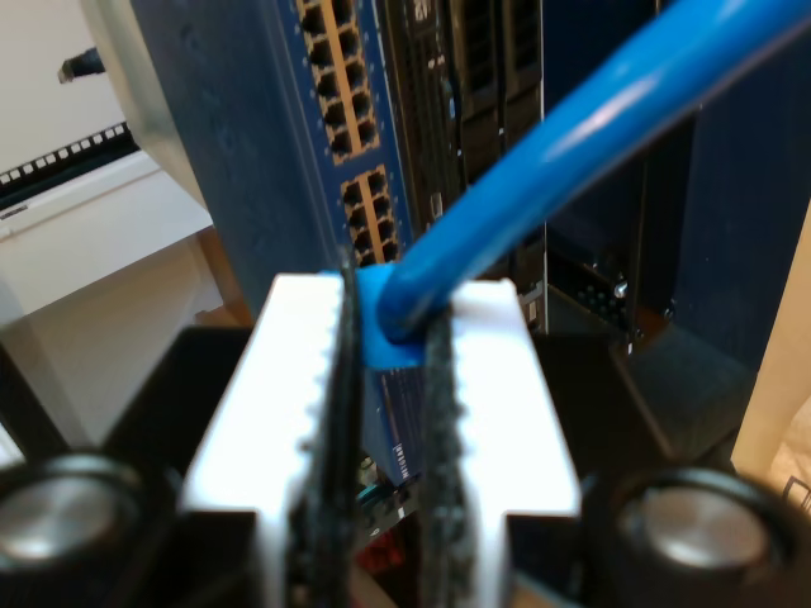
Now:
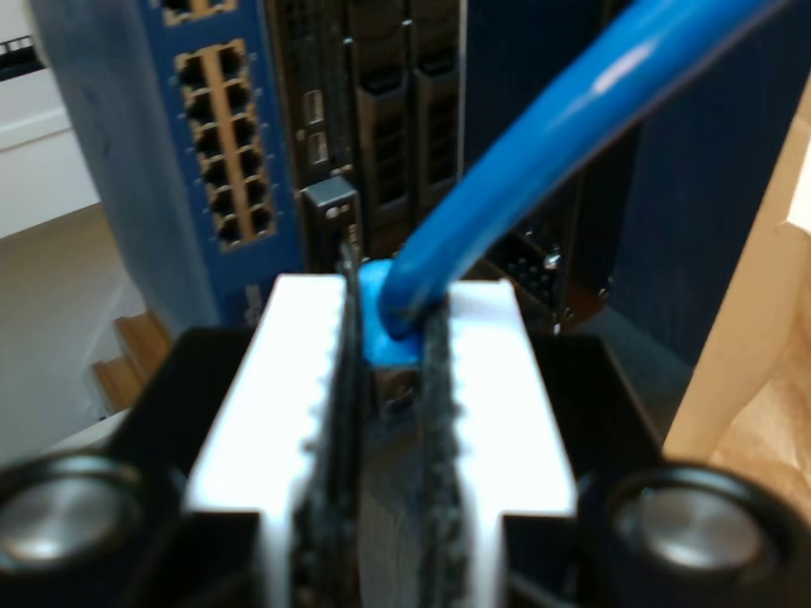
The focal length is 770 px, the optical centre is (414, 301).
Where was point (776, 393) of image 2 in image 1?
out of view
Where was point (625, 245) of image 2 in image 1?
[683, 270]
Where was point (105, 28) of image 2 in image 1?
[276, 161]
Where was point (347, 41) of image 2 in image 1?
[460, 152]
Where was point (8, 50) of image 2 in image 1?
[104, 138]
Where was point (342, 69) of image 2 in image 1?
[457, 172]
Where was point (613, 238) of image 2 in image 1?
[672, 265]
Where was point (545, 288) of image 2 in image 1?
[615, 312]
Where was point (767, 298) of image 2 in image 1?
out of view
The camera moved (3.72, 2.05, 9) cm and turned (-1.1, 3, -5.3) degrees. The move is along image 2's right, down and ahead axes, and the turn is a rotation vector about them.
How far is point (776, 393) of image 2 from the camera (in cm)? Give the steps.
Match in image 1: out of view, so can't triangulate
Estimated depth ≈ 40.0 cm
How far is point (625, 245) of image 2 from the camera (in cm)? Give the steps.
Match in image 1: (683, 270)
Lens distortion: small
Without the rotation = (683, 270) rotated by (1.1, -3, 5.3) degrees = (641, 279)
Parallax in y = 279 − 245 = 34 px
Pixels from centre = 279 − 301 = -22 px
Depth = (focal length × move down − pixels from centre × move ahead) ÷ parallax = (770 × 2.05 − (-22) × 9) ÷ 34 = (1578.5 − (-198)) ÷ 34 = 1776.5 ÷ 34 = 52.2 cm
